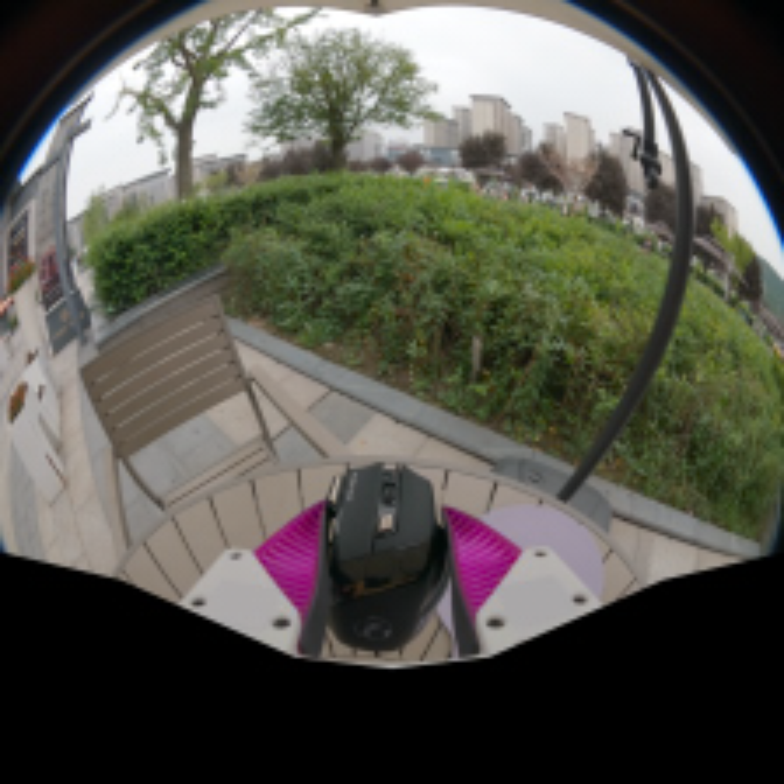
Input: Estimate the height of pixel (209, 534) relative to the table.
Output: ~0.0 centimeters
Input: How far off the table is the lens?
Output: ~36.1 centimeters
